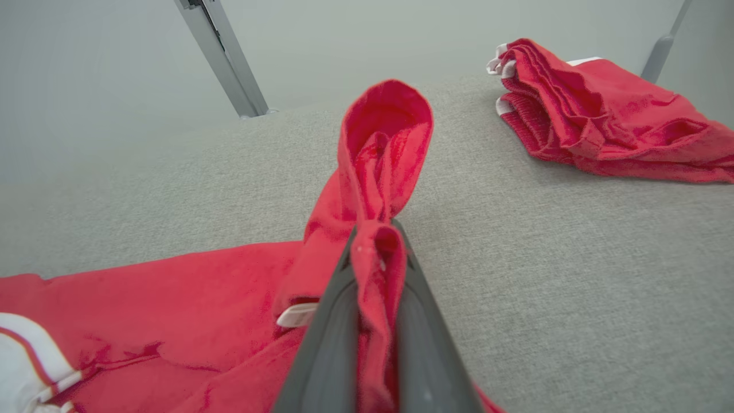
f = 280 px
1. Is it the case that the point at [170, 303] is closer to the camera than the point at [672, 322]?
no
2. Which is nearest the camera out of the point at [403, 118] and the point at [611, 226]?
the point at [403, 118]
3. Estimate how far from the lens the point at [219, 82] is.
24.9 inches
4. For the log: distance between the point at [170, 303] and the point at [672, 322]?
11.3 inches
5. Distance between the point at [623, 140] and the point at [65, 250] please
17.9 inches
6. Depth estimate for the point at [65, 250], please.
9.7 inches
